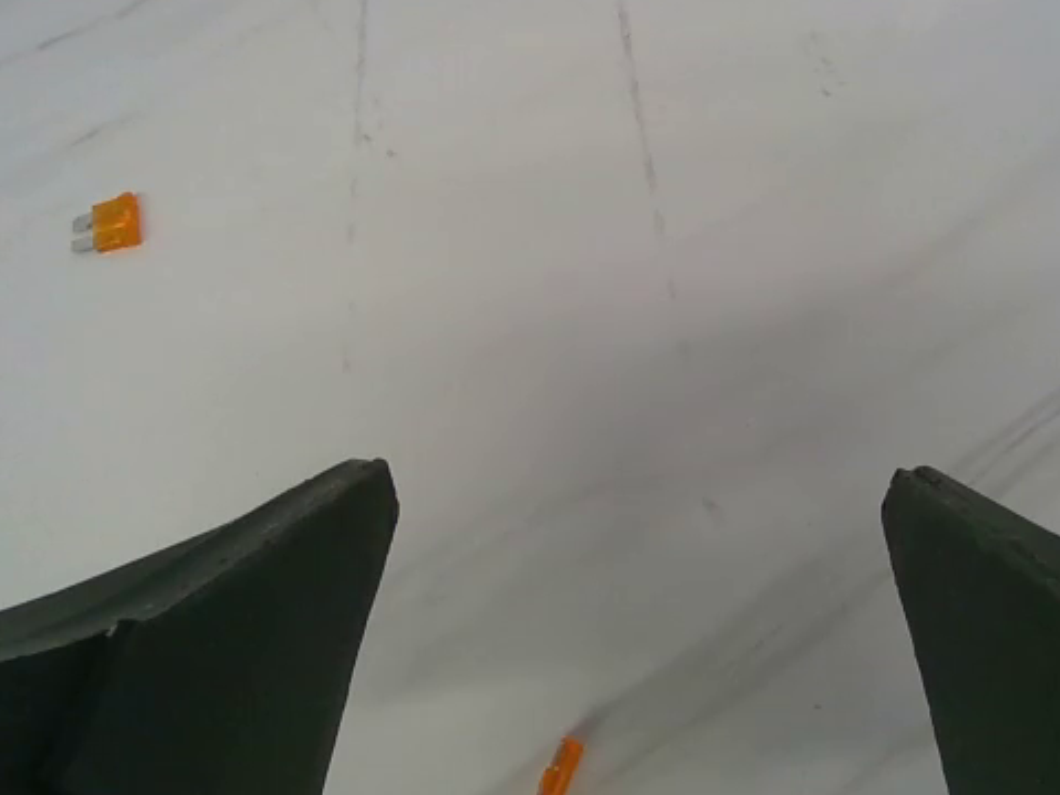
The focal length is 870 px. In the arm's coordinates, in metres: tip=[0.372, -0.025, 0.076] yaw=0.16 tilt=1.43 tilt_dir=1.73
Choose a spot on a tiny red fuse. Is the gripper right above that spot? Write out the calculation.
Tiny red fuse: at (564, 765)
Going straight down, the gripper lands at: (631, 603)
Offset right in the image: about -0.015 m
Offset up in the image: about -0.035 m
Image right, in the arm's axes = (cos(yaw), sin(yaw)) = (cos(0.16), sin(0.16)) = (0.987, 0.159)
Image up, in the arm's axes = (-sin(yaw), cos(yaw)) = (-0.159, 0.987)
Move = offset right * image right + offset up * image up = -0.015 * (0.987, 0.159) + (-0.035) * (-0.159, 0.987) = (-0.009, -0.037) m
Goal = tip + move = (0.372, -0.025) + (-0.009, -0.037) = (0.363, -0.062) m
Distance to move = sqrt((-0.009)^2 + (-0.037)^2) = 0.038 m
Lined up (within 0.02 m)? 0.038 >= 0.02, so no
